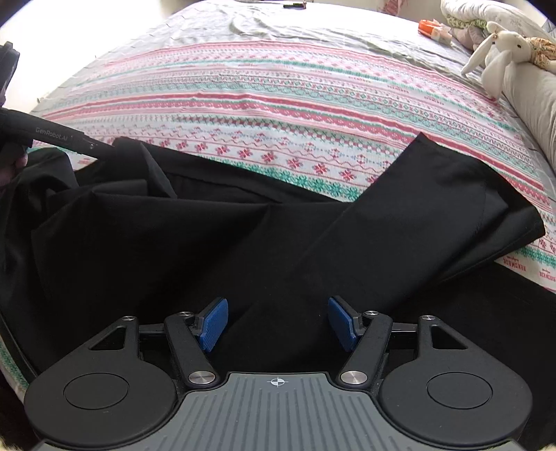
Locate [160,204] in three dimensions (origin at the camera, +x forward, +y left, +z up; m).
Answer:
(0.181, 0.091, 0.028)

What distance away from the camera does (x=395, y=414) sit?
4.3cm

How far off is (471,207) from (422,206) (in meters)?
0.060

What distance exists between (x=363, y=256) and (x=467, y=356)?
111 mm

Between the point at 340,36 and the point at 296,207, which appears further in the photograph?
the point at 340,36

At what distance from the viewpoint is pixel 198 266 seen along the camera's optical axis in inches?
7.27

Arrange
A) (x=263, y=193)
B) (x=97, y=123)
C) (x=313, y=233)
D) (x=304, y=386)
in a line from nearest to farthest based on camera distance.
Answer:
(x=304, y=386), (x=313, y=233), (x=263, y=193), (x=97, y=123)

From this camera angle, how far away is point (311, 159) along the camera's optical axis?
258 millimetres

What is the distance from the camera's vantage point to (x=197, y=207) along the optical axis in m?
0.184

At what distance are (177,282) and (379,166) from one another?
222mm

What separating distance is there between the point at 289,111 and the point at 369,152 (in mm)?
118

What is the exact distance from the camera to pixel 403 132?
285 millimetres

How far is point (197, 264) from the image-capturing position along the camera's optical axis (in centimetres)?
18.5

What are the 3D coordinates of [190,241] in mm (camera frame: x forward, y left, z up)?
(183, 66, -1)

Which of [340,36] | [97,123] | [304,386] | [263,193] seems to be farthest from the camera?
[340,36]

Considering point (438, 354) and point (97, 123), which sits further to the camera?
point (97, 123)

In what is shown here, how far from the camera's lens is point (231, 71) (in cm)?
38.9

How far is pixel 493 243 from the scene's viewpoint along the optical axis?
0.185 m

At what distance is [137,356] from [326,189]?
20.8 centimetres

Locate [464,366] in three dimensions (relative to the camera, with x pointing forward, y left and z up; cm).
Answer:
(5.3, -5.2, -3.6)

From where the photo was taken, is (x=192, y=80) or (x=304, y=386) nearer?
(x=304, y=386)

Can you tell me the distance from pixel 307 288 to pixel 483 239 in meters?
0.176

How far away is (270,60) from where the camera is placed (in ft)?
1.335
